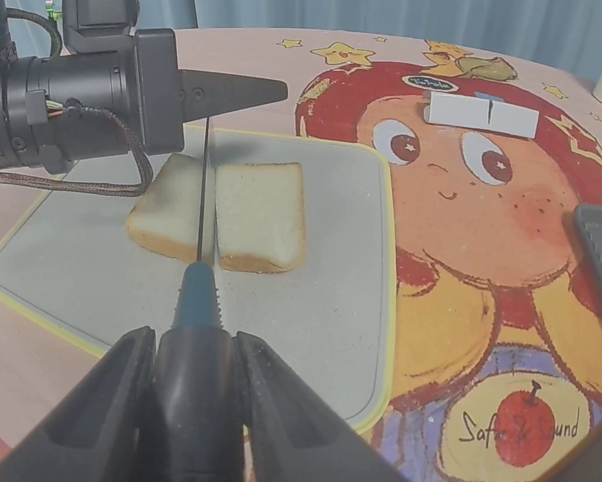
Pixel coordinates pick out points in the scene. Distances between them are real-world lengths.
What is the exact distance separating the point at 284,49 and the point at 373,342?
37.9cm

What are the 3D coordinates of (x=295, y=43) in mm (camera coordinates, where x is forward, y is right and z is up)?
(389, 8, 277)

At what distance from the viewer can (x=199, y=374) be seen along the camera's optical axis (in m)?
0.075

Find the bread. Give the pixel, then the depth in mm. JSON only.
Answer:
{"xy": [261, 214], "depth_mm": 184}

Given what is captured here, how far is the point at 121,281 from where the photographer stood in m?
0.160

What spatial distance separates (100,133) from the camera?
111 millimetres

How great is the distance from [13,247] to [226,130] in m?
0.199

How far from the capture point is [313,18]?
2.693 feet

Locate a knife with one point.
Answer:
(196, 304)

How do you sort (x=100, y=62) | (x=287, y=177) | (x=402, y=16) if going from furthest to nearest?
(x=402, y=16)
(x=287, y=177)
(x=100, y=62)

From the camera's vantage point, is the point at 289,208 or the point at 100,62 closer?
the point at 100,62

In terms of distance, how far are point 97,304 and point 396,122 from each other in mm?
283

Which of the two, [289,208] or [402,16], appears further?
[402,16]

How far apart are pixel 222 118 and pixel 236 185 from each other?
0.352 ft

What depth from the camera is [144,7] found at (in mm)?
752

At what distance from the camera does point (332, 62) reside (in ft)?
1.161

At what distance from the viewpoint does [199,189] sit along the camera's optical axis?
0.189 m

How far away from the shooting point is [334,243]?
0.629 ft

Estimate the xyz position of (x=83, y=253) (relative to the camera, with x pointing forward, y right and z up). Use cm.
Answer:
(16.6, -13.7, -1.4)
